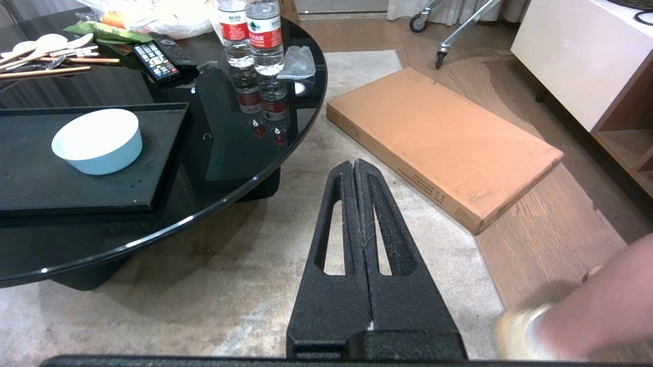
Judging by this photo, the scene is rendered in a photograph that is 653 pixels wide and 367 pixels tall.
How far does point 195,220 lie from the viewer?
0.468 meters

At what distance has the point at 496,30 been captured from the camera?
5.983 feet

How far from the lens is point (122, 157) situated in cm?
50.5

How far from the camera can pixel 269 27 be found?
2.083 feet

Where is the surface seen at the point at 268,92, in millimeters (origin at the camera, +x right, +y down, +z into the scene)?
(-116, -188, 662)

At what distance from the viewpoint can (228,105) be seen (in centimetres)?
63.9

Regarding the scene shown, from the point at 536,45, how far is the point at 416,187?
850 millimetres

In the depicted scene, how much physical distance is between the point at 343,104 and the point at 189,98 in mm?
689

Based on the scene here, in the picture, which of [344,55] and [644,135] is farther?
[344,55]

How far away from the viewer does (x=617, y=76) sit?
38.95 inches

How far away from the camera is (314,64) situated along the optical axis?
0.723 m

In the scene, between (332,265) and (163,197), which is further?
(332,265)

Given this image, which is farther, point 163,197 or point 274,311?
point 274,311

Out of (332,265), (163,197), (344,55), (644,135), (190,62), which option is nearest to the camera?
(163,197)

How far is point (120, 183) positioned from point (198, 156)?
0.395ft

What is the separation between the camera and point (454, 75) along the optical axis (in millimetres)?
1518

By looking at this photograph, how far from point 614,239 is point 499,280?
407 mm

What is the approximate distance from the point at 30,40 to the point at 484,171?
4.221 feet

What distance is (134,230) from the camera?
45.0 centimetres

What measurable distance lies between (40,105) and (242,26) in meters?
0.419

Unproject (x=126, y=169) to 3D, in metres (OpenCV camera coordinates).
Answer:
(-0.312, -0.024, 0.513)

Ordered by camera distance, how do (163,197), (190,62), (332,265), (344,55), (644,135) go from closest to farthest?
(163,197)
(190,62)
(332,265)
(644,135)
(344,55)

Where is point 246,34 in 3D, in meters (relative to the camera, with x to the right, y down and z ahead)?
(-0.164, -0.316, 0.683)
